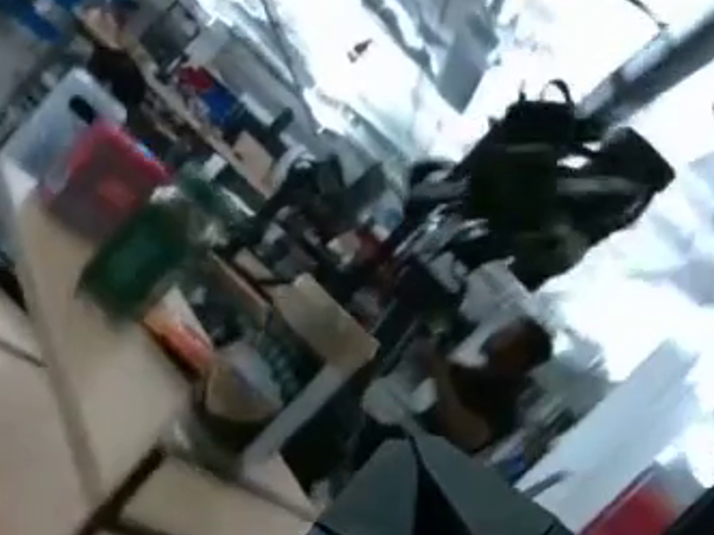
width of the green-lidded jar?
around 0.046 m

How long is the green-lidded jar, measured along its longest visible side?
around 0.102 m

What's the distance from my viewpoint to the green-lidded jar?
around 0.432 m

